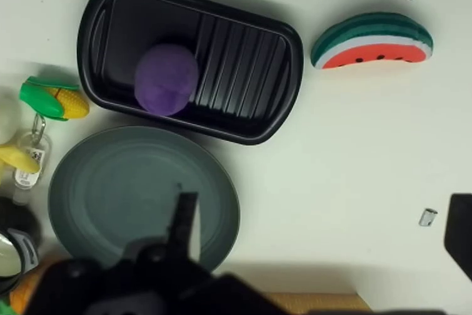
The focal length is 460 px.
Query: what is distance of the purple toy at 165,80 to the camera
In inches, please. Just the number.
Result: 19.6
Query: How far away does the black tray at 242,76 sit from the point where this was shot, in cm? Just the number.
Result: 54.6
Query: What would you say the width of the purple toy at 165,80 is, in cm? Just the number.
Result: 7.1
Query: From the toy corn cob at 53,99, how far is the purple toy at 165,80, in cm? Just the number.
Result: 14.2
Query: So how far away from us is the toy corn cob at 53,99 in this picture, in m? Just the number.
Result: 0.535
